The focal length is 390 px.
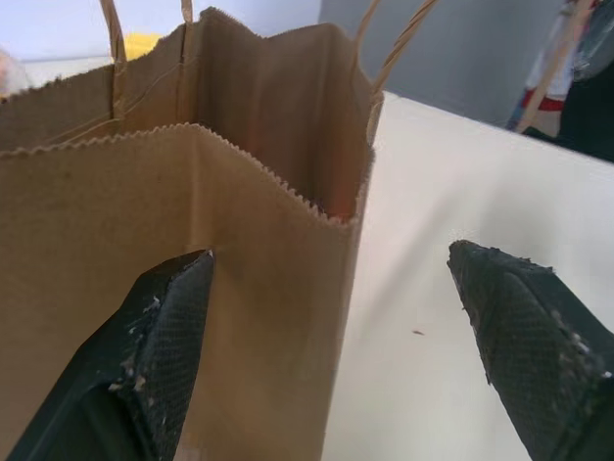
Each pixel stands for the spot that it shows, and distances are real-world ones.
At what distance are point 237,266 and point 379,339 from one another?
15.5 centimetres

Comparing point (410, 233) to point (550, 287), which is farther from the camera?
point (410, 233)

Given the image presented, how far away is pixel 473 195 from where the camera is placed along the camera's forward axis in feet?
1.35

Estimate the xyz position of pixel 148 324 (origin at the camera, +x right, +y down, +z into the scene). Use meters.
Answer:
(-0.026, 0.016, 0.064)

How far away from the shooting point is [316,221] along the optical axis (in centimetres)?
8.3

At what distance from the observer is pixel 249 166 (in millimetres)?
91

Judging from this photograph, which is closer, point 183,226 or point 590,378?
point 590,378

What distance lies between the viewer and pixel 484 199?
40.7cm

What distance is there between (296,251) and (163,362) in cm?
3.7

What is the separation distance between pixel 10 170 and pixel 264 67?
132 millimetres

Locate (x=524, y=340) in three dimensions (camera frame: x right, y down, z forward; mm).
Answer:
(40, 20, 71)

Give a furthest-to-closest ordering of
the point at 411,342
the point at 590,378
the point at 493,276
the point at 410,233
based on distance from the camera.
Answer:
the point at 410,233, the point at 411,342, the point at 493,276, the point at 590,378

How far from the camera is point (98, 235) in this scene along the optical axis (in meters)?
0.09

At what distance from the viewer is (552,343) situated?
0.06m

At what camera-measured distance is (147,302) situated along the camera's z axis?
6.8 centimetres

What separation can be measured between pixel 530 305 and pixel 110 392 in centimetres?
7.1

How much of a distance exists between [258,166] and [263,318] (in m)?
0.04

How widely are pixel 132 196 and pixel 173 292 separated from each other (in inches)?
1.33

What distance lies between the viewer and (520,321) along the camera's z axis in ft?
0.24

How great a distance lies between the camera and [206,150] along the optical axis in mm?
98

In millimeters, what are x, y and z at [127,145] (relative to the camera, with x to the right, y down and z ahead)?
(-42, -20, 89)

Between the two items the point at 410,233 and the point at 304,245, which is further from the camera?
the point at 410,233

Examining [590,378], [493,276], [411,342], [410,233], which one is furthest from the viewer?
[410,233]
